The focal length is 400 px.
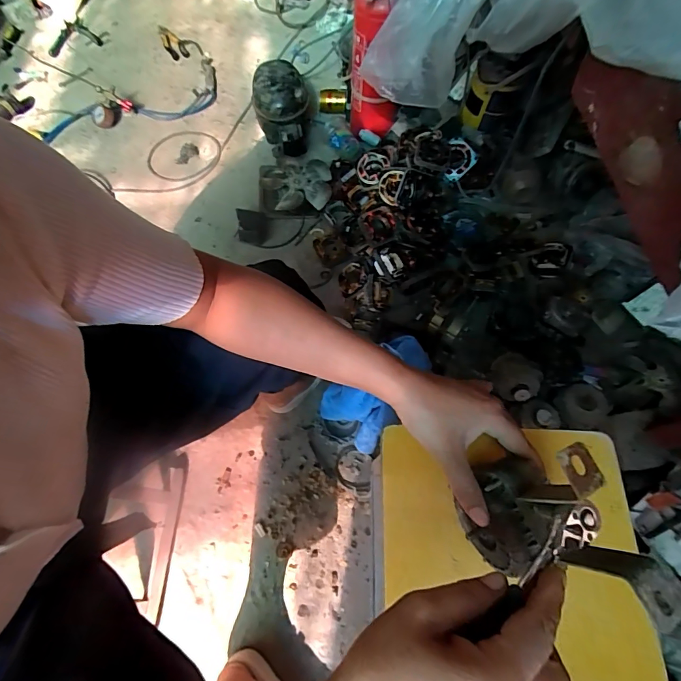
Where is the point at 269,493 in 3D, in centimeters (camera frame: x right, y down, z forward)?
(-14.4, 30.5, 82.3)

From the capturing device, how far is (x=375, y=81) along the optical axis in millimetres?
593

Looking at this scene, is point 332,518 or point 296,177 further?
point 296,177

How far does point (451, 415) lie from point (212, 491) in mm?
630

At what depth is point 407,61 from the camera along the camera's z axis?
56.9cm

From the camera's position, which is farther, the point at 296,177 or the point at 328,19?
the point at 328,19

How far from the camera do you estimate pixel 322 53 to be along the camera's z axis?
3.937ft

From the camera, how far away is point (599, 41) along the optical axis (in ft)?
1.075

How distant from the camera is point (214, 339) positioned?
389mm

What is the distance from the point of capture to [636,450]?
31.94 inches

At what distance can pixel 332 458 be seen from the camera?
2.770ft

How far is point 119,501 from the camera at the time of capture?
73.2cm

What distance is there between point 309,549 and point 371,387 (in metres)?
0.558

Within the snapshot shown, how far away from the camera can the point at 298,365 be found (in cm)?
38.6

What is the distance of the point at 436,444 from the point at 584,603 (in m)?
0.203

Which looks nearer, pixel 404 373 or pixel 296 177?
pixel 404 373

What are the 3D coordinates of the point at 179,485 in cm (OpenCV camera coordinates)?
(-32.2, 28.6, 80.8)

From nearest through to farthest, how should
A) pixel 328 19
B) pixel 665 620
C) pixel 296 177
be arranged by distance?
1. pixel 665 620
2. pixel 296 177
3. pixel 328 19

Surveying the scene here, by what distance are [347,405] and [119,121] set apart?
1.063 meters

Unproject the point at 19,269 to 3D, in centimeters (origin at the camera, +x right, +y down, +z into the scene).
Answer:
(-16.3, -3.6, 19.5)

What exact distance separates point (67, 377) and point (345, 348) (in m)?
0.216

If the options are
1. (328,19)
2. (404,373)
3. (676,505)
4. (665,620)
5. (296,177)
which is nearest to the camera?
(665,620)

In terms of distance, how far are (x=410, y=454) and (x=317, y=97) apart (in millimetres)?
1094
